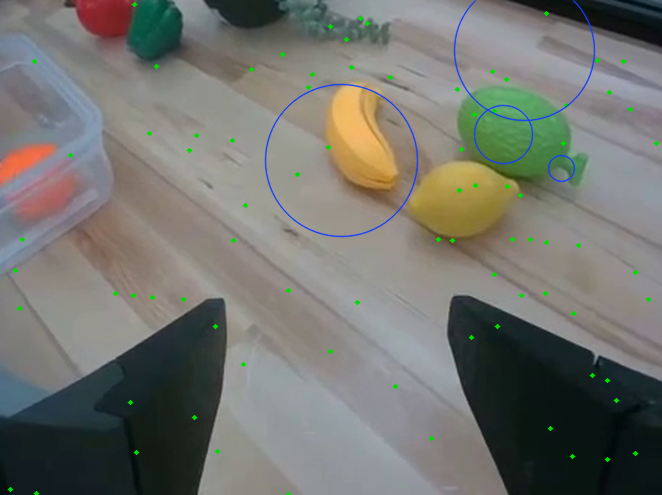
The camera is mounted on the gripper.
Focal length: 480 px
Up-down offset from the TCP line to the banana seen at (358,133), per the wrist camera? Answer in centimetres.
0.8 centimetres up.
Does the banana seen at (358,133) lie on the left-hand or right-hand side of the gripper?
Right.
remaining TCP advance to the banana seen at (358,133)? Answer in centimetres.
Roughly 21.3 centimetres.
